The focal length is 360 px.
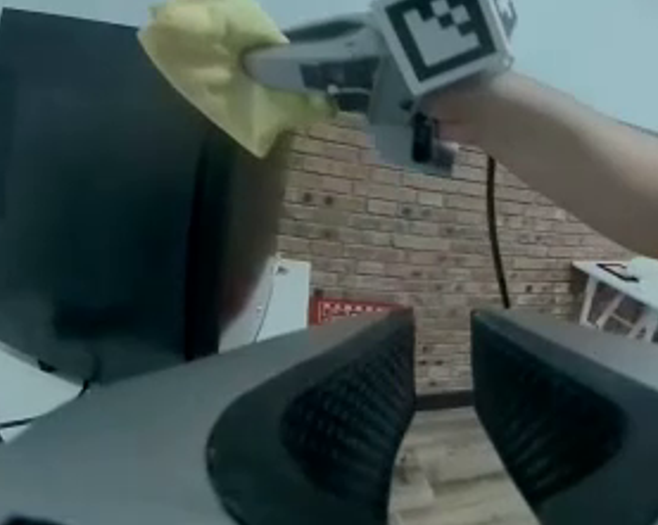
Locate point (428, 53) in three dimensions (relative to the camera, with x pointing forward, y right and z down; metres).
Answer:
(0.171, 0.052, -0.115)

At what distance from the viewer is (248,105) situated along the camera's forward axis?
10.26 inches

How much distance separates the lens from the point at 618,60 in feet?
3.158

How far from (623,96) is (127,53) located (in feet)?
5.345

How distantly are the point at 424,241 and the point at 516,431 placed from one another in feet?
4.309

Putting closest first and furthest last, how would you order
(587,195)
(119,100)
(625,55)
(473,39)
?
(473,39)
(587,195)
(119,100)
(625,55)

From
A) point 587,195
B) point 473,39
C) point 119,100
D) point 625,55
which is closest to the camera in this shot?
point 473,39

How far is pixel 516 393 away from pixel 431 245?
4.359 ft

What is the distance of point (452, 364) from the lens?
1.578 meters

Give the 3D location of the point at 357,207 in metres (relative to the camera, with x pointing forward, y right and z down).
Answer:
(1.306, 0.098, -0.192)

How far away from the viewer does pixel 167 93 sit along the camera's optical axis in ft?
1.199

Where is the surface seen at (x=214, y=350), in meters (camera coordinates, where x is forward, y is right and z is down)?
(0.479, -0.140, 0.110)

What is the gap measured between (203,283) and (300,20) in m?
0.874

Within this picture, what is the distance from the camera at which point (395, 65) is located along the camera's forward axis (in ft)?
0.628

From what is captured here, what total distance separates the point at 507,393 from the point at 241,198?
0.397m

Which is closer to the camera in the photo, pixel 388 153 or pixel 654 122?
pixel 388 153

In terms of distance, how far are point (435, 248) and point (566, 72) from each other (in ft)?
2.824

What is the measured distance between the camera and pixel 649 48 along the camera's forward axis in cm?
93.3

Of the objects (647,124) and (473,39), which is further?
(647,124)

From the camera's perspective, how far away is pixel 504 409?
0.335ft

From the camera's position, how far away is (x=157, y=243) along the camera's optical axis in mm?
428

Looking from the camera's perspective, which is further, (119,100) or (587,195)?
(119,100)

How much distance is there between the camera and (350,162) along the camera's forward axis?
1246 millimetres
